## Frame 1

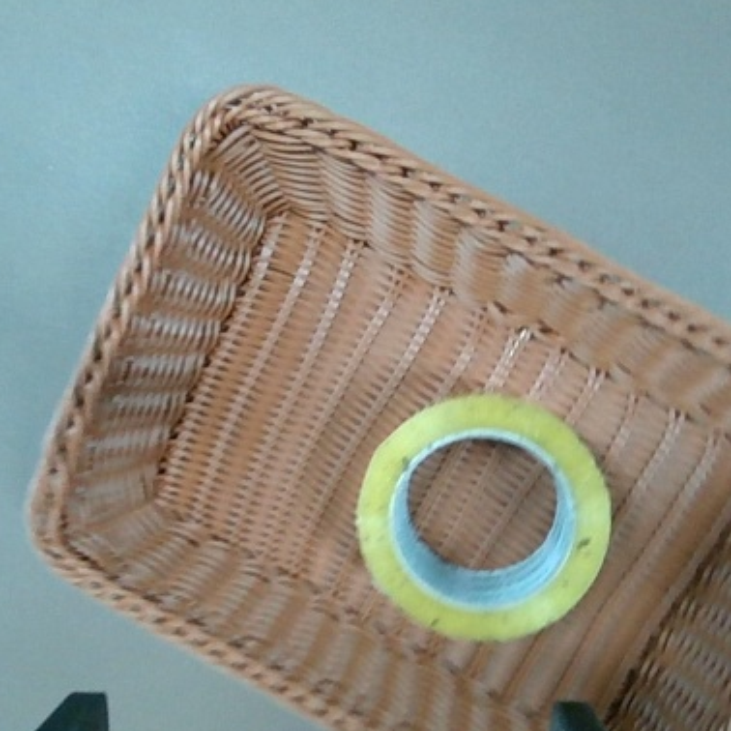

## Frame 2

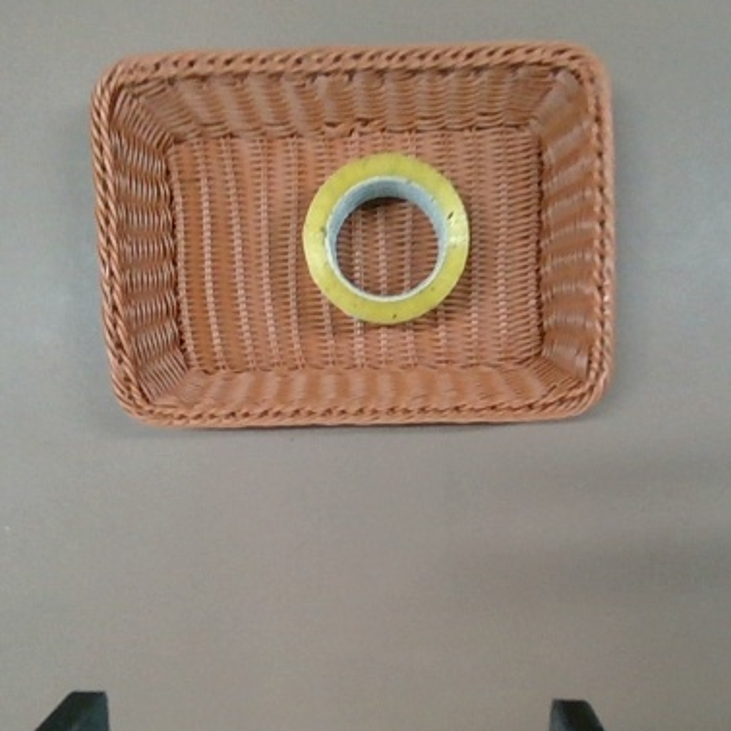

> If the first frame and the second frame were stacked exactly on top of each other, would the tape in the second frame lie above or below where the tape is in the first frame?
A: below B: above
B
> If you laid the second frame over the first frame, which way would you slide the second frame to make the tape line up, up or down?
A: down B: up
A
